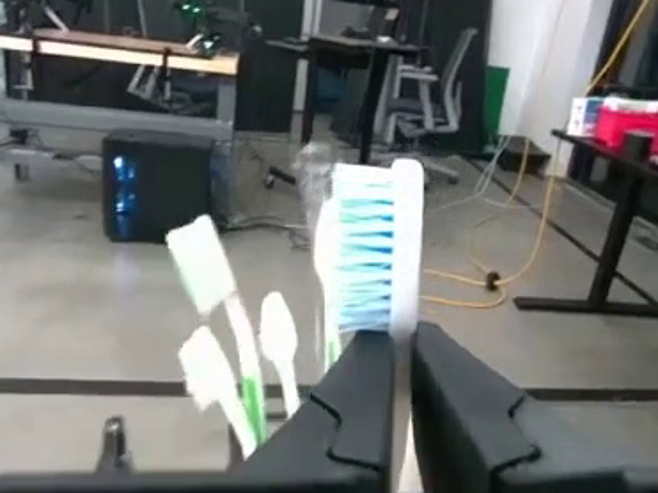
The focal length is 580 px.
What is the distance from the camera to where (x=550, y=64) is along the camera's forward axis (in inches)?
187.01

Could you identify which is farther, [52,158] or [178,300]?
[52,158]

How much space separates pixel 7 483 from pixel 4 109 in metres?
3.061

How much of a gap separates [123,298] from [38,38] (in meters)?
1.224

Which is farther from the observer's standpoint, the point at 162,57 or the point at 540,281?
the point at 540,281

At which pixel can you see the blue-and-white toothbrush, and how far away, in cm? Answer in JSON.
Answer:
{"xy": [376, 265], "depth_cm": 10.0}

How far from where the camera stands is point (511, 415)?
6.9cm

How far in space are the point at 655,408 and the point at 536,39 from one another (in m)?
3.767

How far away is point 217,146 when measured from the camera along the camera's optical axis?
267.5 centimetres

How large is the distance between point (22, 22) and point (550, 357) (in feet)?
9.120

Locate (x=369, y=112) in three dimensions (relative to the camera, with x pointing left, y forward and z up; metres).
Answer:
(-0.258, 3.585, 0.832)

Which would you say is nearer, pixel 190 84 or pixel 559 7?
pixel 190 84

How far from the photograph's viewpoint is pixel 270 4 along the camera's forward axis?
440.1 cm

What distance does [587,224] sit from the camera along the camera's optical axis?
3754mm

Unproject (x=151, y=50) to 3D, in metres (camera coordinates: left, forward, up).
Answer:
(0.771, 2.544, 0.855)

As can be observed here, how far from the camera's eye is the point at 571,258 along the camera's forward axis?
10.343ft

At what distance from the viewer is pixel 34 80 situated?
104.28 inches

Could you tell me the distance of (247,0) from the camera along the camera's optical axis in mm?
4303
